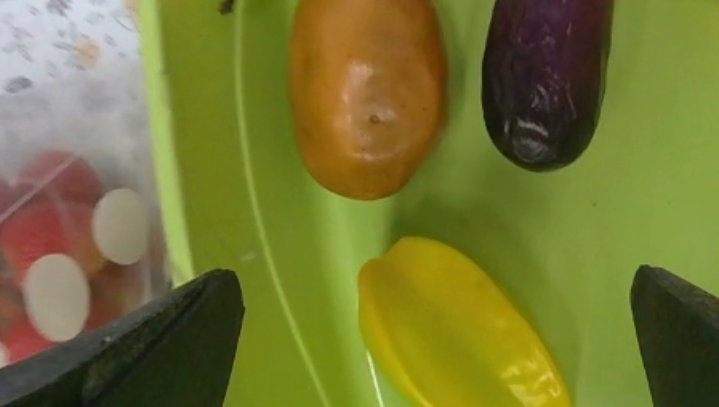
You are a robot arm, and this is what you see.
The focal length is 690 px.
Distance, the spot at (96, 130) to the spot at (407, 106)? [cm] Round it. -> Around 19 centimetres, point to point.
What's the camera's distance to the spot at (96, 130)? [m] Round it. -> Roughly 0.36 metres from the viewpoint.
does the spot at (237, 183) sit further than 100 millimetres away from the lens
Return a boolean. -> True
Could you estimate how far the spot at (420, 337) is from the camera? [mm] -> It's roughly 237 millimetres from the lens.
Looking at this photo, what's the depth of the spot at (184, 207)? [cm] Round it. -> Estimated at 24 centimetres.
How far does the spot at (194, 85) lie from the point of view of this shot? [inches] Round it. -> Estimated at 10 inches.
